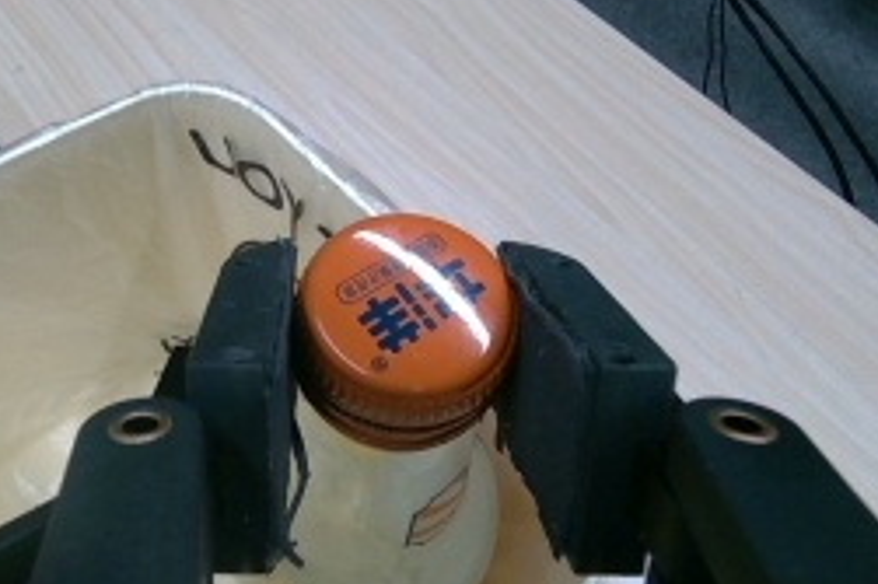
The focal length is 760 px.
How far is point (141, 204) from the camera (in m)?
0.226
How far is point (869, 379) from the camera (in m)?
0.339
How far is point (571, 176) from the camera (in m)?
0.385
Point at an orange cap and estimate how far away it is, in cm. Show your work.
Location: (407, 316)
Edge pixels: (405, 215), (405, 445)
Size in the image = 445 − 215 = 230 px
Real size ≈ 2.8 cm
Depth = focal length × real size / size in the image = 760 × 2.8 / 230 = 9.3 cm
